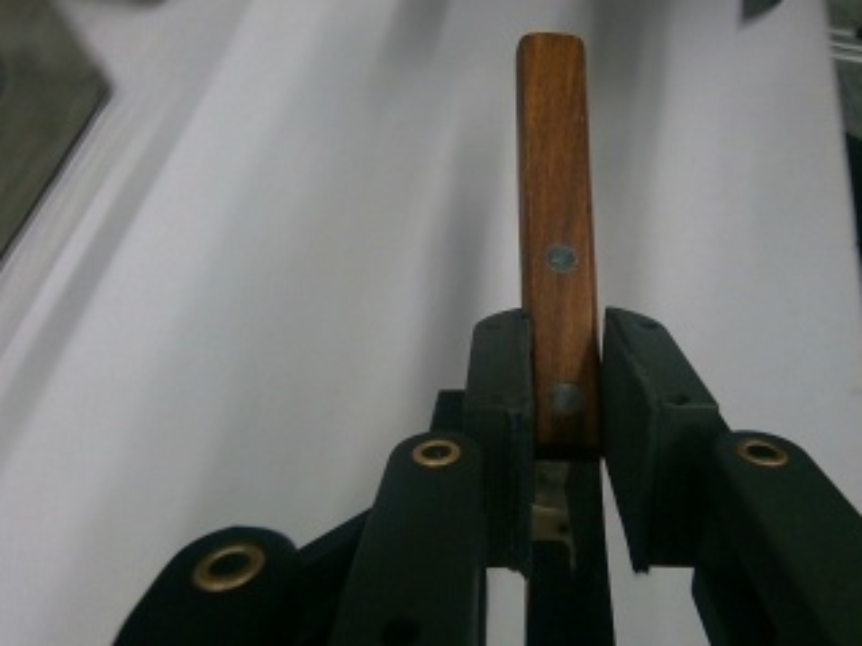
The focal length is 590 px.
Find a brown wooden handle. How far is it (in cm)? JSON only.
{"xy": [555, 231], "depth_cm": 9.8}
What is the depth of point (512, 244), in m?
0.184
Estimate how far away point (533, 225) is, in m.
0.098
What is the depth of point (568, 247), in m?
0.097
